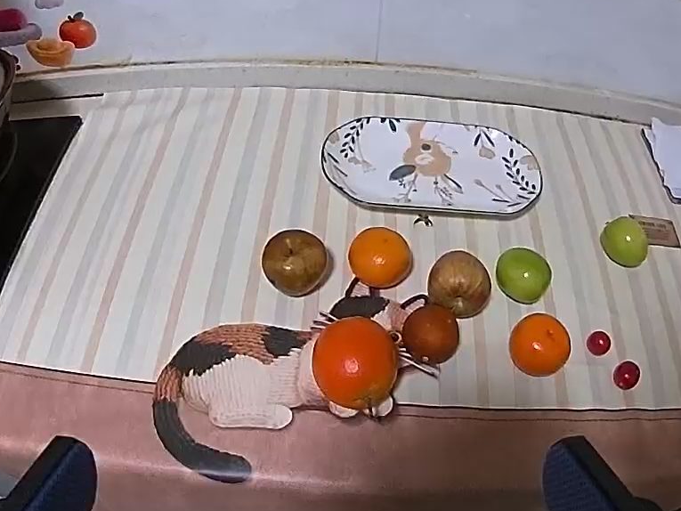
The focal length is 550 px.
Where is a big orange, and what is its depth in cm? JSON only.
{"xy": [355, 352], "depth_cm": 46.3}
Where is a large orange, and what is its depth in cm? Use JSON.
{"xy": [538, 341], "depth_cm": 49.0}
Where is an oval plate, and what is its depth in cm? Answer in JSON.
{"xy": [394, 164], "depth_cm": 67.0}
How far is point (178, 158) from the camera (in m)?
0.688
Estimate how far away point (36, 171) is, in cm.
67.8
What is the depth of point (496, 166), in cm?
66.8
